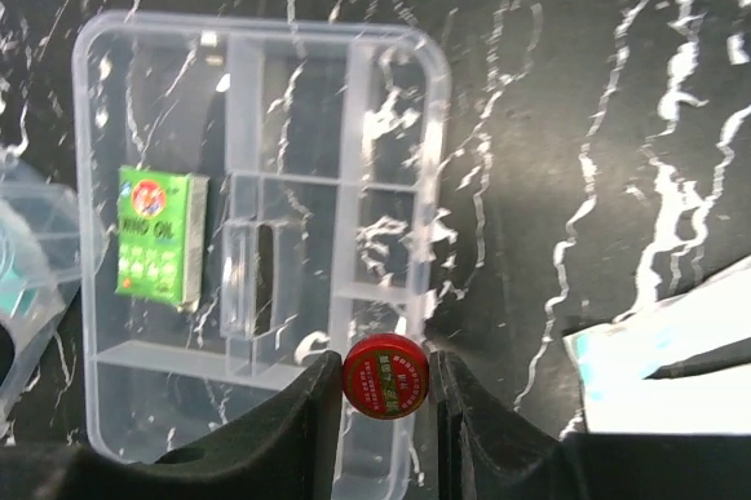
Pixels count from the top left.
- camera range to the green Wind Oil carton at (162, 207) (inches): 9
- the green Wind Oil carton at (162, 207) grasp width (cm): 4
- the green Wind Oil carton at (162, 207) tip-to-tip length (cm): 6
